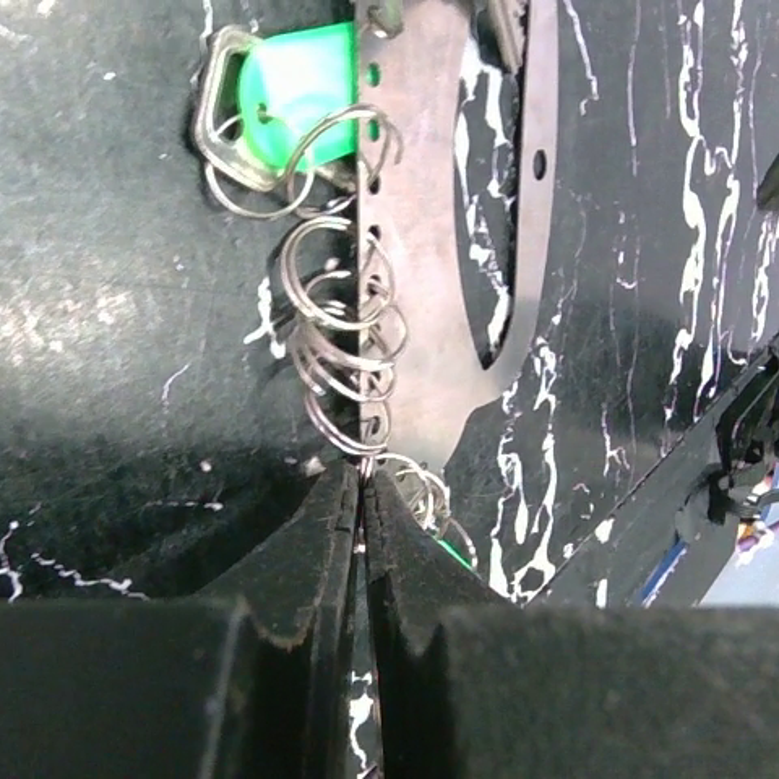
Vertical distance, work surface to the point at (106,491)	0.00 m
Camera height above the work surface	0.10 m
